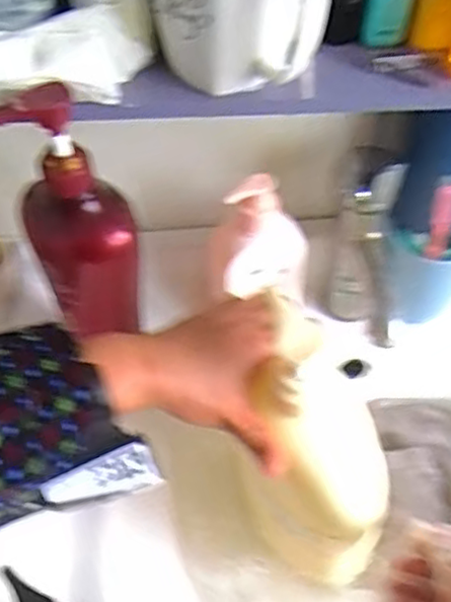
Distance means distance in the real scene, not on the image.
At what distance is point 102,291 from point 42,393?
154mm

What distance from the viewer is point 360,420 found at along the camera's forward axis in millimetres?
471

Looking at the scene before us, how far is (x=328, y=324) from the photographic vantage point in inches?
25.63

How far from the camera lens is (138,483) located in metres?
0.401

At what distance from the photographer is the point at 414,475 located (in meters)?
0.626

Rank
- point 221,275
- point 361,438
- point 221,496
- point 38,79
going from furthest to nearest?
point 221,496
point 221,275
point 361,438
point 38,79

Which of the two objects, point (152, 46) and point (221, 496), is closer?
point (152, 46)

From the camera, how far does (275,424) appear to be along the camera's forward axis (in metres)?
0.430

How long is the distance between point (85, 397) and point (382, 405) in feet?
1.238

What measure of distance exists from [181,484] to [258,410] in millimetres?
215

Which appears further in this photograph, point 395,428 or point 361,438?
point 395,428

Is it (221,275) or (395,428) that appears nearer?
(221,275)

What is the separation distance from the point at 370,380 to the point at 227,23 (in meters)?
0.393

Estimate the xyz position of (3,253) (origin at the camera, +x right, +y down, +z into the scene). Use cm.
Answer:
(-21.2, -4.5, 64.9)

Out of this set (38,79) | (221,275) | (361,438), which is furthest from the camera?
(221,275)

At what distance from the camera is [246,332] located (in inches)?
17.39

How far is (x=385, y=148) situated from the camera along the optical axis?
55.9cm

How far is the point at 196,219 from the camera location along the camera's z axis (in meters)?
0.644

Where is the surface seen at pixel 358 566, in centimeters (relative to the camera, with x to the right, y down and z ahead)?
(11.2, 22.4, 57.5)

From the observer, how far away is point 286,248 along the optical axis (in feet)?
1.835

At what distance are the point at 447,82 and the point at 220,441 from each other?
364mm

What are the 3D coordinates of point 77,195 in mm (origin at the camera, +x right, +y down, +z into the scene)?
(-97, -69, 447)

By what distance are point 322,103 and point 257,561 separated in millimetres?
382
